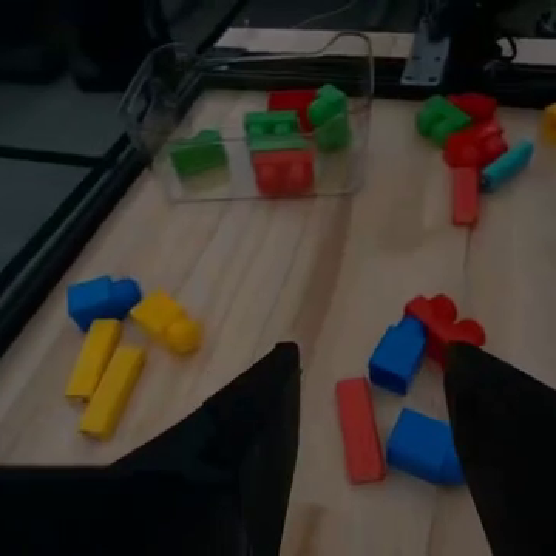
<question>gripper aperture needed for the small blue block at pixel column 397, row 355?</question>
<answer>Around 33 mm</answer>
<question>Which one is more in the foreground, the red block at pixel column 355, row 416 or the small teal block at pixel column 510, row 162?</question>
<answer>The red block</answer>
<question>Which of the green block at pixel column 198, row 153 or the small blue block at pixel column 397, row 355 is the shorter distance from the camera?</question>
<answer>The small blue block</answer>
